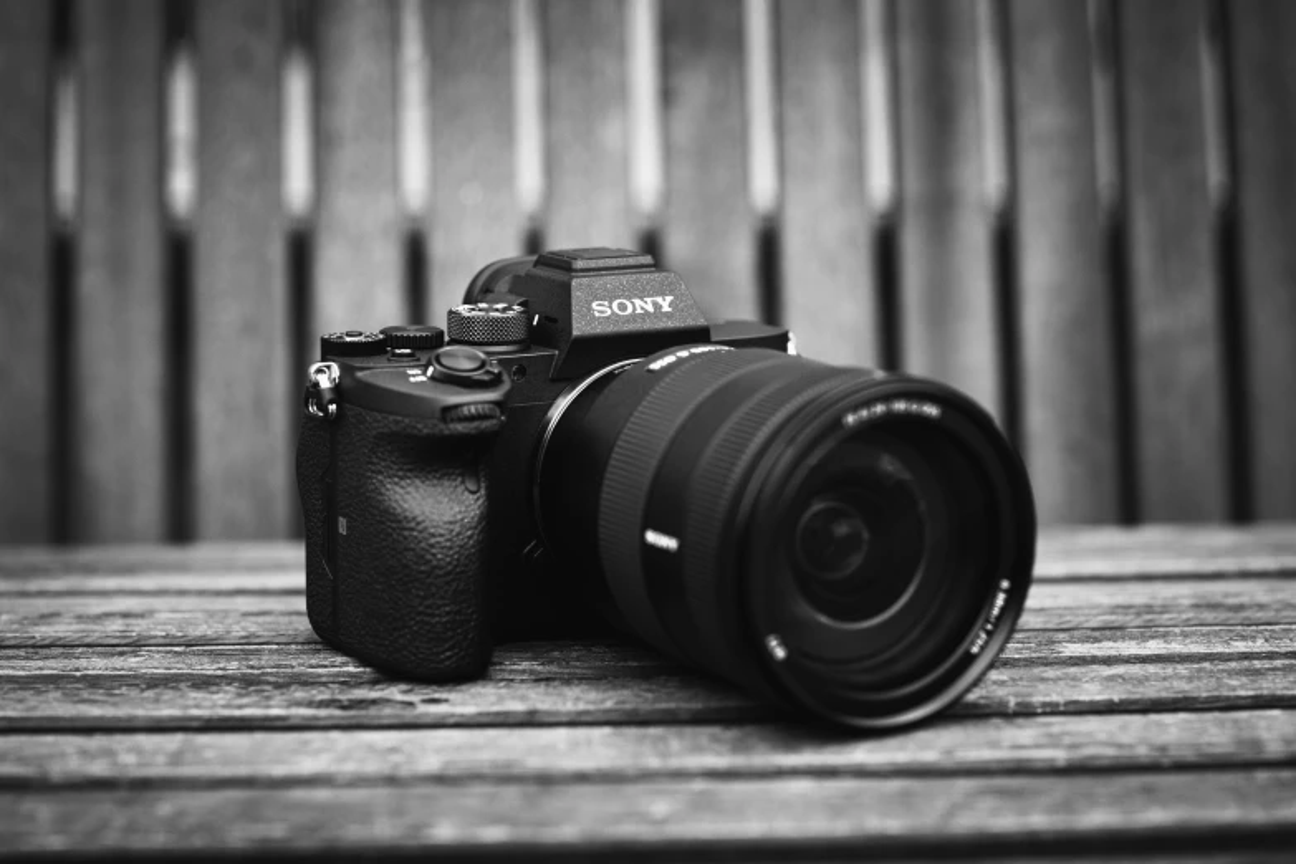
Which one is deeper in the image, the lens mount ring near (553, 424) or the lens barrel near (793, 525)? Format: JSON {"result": "lens mount ring"}
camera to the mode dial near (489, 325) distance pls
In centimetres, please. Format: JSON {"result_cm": 58.5}
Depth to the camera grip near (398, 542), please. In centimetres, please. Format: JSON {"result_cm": 54.2}
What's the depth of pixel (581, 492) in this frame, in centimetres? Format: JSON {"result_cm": 55.2}
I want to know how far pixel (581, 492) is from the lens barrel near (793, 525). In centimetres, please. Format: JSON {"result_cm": 7.1}
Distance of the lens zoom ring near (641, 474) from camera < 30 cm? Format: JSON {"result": false}
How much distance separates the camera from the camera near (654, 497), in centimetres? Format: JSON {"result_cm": 51.5}
